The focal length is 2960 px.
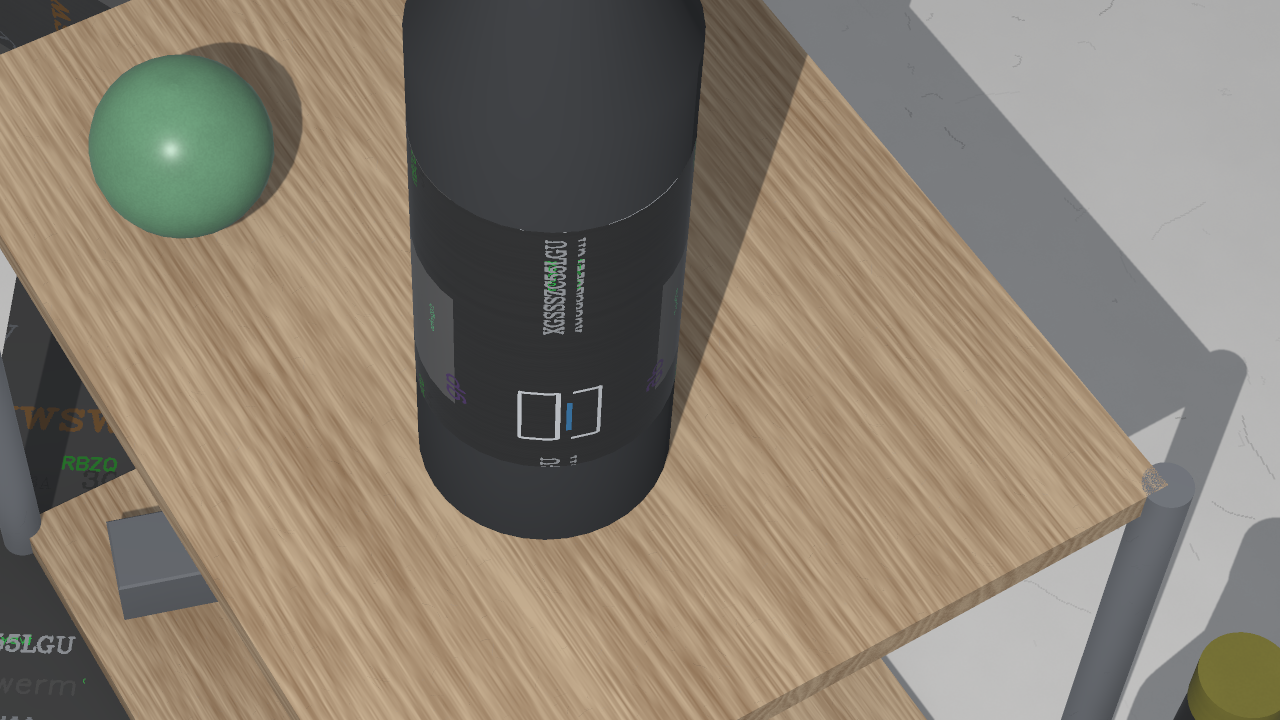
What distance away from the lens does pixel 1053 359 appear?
91.6cm

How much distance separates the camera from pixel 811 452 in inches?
35.17

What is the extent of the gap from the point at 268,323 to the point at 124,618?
280 mm

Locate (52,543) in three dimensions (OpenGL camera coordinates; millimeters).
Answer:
(-233, -73, -1174)

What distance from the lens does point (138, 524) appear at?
1152 mm

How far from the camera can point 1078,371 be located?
1.255 meters

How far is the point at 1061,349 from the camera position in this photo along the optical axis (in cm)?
126.1

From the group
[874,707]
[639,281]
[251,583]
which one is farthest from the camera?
[874,707]

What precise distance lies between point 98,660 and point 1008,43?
506 millimetres

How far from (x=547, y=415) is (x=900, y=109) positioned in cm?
55.1

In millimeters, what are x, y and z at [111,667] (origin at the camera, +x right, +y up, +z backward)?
(-204, -119, -1144)

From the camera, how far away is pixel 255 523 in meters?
0.871

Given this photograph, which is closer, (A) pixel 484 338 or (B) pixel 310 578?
(A) pixel 484 338

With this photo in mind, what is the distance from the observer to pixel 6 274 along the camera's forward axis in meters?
1.262

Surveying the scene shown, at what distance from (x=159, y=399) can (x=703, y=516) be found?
0.168 meters

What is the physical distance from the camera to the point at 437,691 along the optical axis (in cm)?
84.2

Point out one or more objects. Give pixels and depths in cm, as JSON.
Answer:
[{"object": "ball", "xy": [181, 146], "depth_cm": 88.6}]

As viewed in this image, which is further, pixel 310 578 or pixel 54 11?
pixel 54 11
